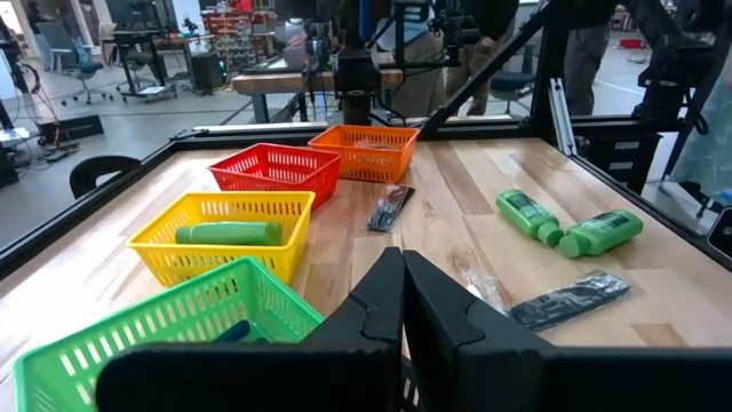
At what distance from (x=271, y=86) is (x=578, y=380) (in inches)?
91.43

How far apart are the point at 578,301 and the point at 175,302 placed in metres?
0.372

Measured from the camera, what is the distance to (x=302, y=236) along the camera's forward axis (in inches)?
17.61

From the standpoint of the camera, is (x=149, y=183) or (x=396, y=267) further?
(x=149, y=183)

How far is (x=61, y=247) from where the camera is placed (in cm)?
50.7

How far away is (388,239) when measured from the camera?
1.612 ft

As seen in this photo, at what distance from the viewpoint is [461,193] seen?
612 millimetres

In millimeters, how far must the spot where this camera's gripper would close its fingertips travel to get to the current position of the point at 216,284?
272

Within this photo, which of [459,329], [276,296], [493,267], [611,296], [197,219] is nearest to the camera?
[459,329]

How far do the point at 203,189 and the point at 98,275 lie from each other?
0.251 meters

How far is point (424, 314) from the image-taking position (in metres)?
0.076

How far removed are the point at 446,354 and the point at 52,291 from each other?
0.526 meters

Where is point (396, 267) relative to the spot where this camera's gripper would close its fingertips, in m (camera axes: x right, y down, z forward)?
(-0.003, -0.005, -0.018)

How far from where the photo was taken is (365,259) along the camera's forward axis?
45.5 cm

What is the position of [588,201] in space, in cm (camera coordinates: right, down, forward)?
(33.8, -1.3, 56.6)

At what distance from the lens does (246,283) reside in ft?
1.140

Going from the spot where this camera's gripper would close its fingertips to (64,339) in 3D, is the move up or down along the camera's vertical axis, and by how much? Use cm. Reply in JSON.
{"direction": "down", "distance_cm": 7.3}

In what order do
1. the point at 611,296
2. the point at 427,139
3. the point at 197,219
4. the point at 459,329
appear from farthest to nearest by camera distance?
the point at 427,139, the point at 197,219, the point at 611,296, the point at 459,329

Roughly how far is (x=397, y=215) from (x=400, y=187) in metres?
0.099

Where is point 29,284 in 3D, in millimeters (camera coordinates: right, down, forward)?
(-404, 88, 436)

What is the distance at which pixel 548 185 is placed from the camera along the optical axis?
0.626 m

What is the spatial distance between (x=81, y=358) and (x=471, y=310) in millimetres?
323

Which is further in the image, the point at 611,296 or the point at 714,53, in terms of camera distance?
the point at 714,53

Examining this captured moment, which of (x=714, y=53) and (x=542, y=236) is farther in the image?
(x=714, y=53)

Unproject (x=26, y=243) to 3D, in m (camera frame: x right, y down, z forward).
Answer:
(-0.451, 0.043, 0.483)

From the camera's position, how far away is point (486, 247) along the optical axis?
1.519ft

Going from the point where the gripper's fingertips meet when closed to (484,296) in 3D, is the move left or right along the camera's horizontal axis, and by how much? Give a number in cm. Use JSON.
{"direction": "right", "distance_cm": 10.8}
